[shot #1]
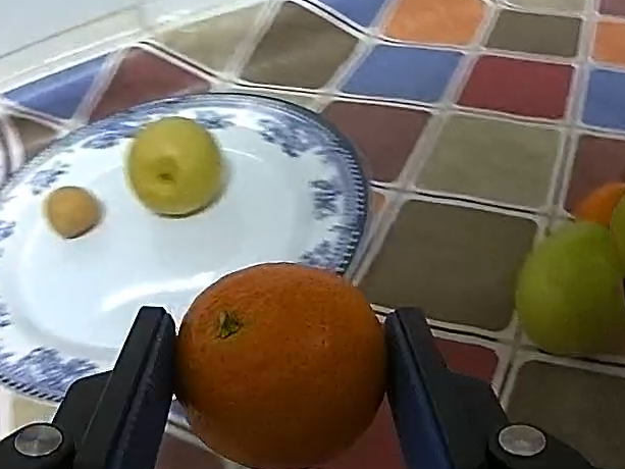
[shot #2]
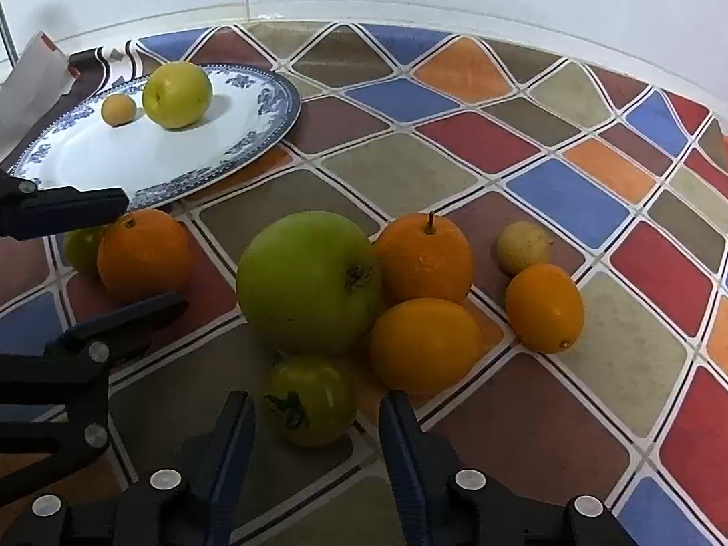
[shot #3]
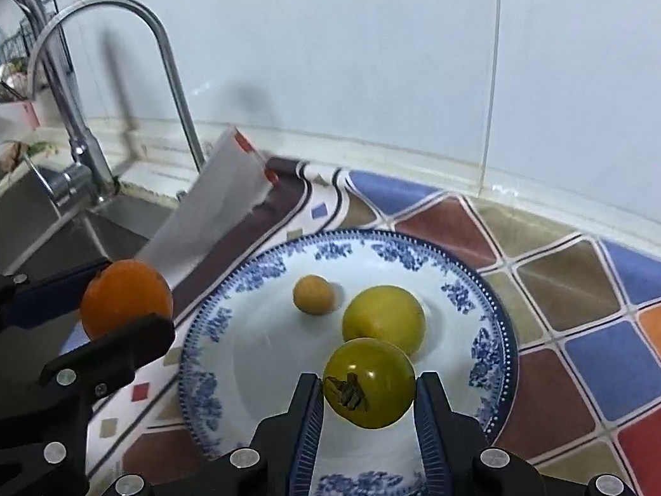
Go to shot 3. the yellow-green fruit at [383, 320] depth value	22.1 cm.
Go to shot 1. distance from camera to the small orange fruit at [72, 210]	31.6 cm.
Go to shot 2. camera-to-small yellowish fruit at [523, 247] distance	15.9 cm.
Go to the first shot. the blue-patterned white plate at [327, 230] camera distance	28.2 cm.
